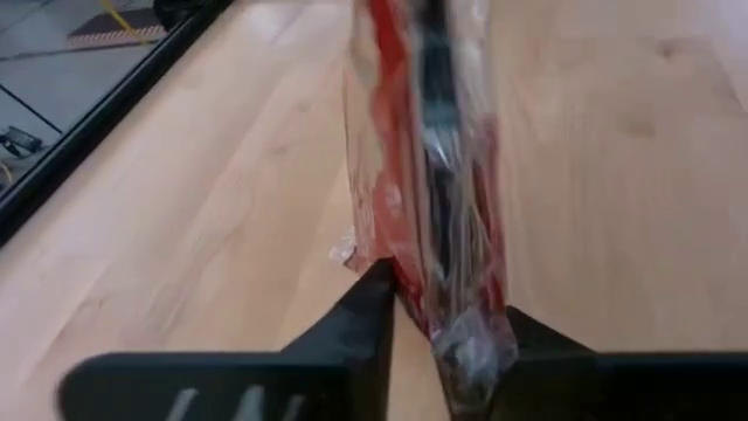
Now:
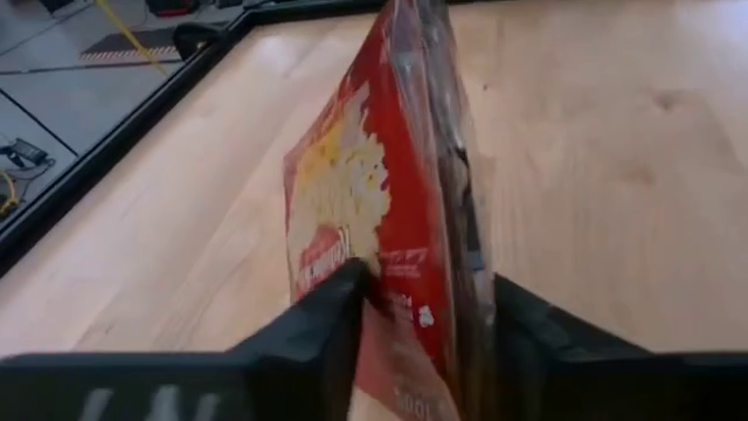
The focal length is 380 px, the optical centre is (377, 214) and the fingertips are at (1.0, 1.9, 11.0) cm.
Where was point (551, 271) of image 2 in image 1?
[547, 225]
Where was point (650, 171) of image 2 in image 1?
[651, 124]
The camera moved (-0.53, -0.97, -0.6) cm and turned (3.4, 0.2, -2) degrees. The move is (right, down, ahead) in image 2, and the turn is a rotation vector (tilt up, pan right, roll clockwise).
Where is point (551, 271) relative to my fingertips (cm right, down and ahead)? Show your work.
Match in image 1: (547, 225)
Lens distortion: small, but the shift is too small to rely on once the turn is undone
Depth: about 19.8 cm
Right of the camera = (x - centre x) * depth / focal length = (551 - 377) * 19.8 / 380 = 9.1 cm
Down from the camera = (y - centre y) * depth / focal length = (271 - 214) * 19.8 / 380 = 3.0 cm
From the fingertips = (right, down, depth) - fingertips = (9.1, 3.0, 19.8) - (1.0, 1.9, 11.0) = (8.1, 1.1, 8.8) cm
Between the fingers? no
